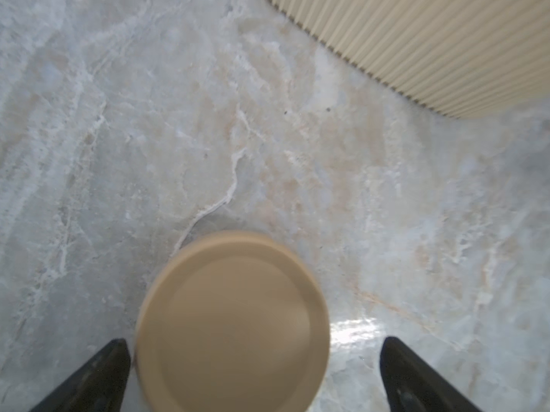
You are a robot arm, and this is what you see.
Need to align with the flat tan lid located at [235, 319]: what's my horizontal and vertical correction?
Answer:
0.7 centimetres left, then 1.2 centimetres up
